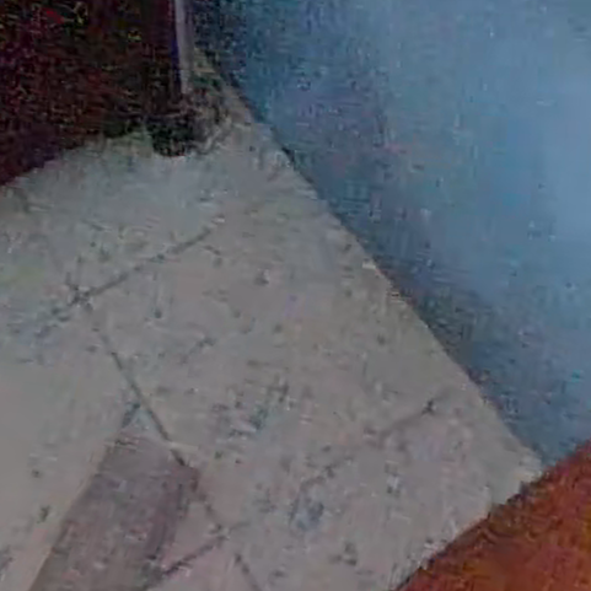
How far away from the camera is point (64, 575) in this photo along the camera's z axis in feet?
1.987

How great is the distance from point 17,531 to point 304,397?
20.9 centimetres

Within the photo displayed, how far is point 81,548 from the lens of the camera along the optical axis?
61.2 centimetres

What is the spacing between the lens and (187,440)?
654 millimetres

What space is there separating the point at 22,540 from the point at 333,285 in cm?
27.5

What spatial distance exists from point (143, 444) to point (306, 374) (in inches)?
4.87

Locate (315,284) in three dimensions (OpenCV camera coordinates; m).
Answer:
(0.014, -0.008, 0.700)

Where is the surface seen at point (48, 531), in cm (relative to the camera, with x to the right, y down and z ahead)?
(-15.8, 15.0, 61.3)

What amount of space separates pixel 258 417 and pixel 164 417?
0.065 meters

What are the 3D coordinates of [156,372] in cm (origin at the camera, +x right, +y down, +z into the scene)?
(-9.6, 5.4, 66.3)

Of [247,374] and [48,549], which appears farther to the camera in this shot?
[247,374]

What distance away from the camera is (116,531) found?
616 millimetres

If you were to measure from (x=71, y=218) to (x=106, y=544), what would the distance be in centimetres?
21.3

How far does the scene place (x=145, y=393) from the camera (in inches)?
25.89

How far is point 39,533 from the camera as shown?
61.1cm

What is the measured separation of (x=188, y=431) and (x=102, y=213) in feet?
0.530

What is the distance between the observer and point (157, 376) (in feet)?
2.179

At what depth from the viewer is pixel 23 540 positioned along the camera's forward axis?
608mm

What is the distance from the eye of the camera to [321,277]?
0.702 metres
